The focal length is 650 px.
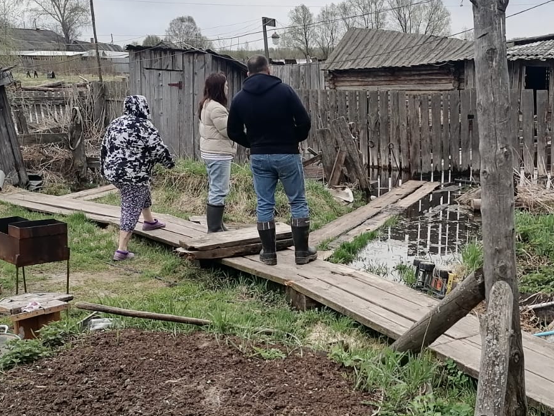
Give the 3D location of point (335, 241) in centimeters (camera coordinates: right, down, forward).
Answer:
(66, 38, 730)

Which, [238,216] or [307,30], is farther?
[307,30]

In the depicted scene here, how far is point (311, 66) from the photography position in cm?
2429

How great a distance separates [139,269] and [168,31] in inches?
1765

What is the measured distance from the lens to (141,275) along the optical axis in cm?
701

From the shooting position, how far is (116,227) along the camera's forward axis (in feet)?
29.8

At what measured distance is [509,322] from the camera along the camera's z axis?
109 inches

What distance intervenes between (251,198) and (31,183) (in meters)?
5.72

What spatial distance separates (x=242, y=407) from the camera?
3.39 meters

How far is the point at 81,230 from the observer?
8.98 meters

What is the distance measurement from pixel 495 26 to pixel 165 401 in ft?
8.07

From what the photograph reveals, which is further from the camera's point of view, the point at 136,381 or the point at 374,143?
the point at 374,143

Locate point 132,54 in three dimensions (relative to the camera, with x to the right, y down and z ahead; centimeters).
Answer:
(-334, -358, 1589)

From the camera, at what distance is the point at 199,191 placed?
10.4 m

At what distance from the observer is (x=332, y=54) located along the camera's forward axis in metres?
22.7

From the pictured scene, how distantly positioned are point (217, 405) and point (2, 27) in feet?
81.5

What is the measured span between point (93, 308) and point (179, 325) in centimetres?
68

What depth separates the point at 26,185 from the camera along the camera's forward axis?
13.4 m

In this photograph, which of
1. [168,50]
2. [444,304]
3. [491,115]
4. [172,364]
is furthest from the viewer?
[168,50]

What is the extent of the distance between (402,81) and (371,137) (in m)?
8.23

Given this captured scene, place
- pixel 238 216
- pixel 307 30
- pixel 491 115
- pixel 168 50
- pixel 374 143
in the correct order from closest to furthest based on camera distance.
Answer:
pixel 491 115
pixel 238 216
pixel 374 143
pixel 168 50
pixel 307 30

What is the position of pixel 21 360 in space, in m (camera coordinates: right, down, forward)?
(-1.52, 0.92, 4.13)

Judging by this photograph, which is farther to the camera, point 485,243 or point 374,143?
point 374,143
